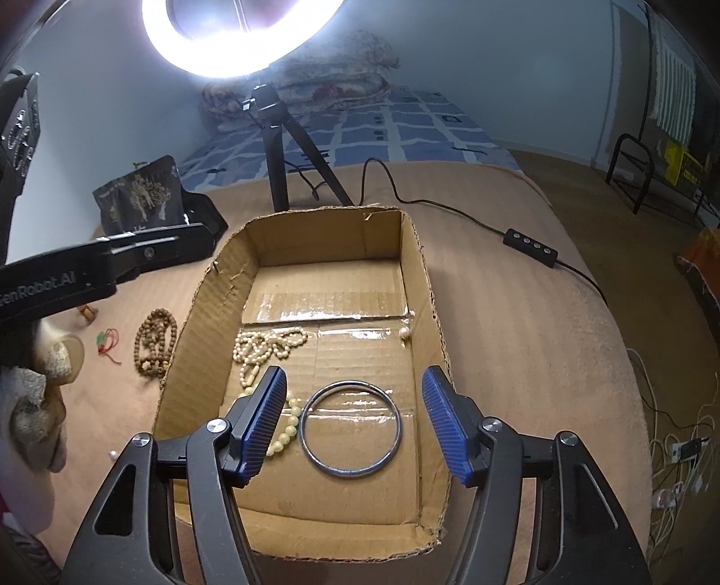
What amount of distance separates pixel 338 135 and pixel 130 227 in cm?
54.0

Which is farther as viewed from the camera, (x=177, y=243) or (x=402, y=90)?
(x=402, y=90)

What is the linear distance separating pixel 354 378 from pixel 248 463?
0.467 ft

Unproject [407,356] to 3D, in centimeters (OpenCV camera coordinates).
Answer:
(4.2, 4.4, 21.2)

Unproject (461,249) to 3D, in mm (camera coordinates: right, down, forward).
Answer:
(119, -55, 288)

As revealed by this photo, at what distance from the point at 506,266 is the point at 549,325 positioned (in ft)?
0.267

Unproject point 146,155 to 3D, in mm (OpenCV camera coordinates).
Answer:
(-657, -452, 599)

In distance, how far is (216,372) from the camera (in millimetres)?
200

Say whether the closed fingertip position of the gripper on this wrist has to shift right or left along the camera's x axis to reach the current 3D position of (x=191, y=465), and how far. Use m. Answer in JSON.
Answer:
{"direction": "left", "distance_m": 0.044}

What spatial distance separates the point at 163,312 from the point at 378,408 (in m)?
0.257

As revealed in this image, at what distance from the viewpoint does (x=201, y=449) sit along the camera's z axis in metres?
0.061

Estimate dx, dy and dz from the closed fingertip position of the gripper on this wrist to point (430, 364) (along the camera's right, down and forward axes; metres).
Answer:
(0.046, 0.004, 0.037)

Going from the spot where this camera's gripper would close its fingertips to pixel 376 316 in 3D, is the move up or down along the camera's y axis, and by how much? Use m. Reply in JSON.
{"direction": "up", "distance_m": 0.022}

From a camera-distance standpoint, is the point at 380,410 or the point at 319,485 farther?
the point at 380,410

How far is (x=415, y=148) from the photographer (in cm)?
52.1

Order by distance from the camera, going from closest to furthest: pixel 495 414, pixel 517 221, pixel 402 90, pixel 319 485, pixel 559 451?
pixel 559 451
pixel 319 485
pixel 495 414
pixel 517 221
pixel 402 90

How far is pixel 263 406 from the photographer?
8.8cm

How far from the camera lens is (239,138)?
2.505 feet

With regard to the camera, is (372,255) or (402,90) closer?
(372,255)

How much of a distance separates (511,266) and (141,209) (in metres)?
0.485

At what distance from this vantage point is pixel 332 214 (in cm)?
25.2

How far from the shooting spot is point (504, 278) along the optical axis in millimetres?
254

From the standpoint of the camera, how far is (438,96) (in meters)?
0.968

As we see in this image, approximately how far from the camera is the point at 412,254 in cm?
22.2

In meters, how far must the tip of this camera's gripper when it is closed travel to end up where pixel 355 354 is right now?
0.089

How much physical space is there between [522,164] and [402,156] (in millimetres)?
1124

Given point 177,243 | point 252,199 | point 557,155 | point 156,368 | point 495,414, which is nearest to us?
point 177,243
